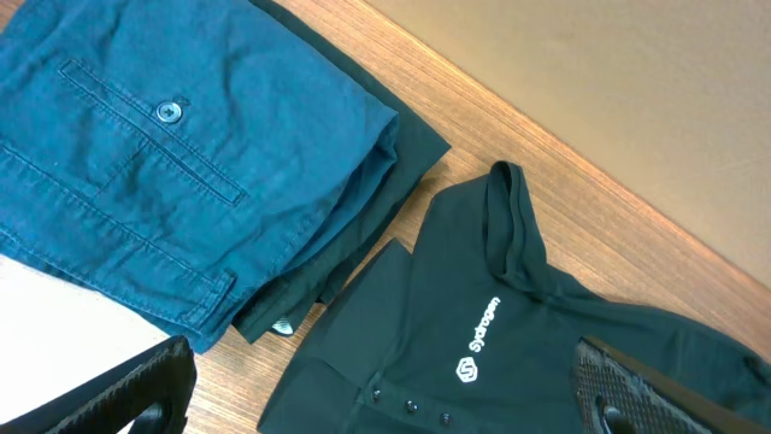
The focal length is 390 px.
How far sideways, vertically and forward or back is the logo at (466, 371) from the tool tip?
right: 8.0 centimetres, down: 23.2 centimetres, forward: 20.7 centimetres
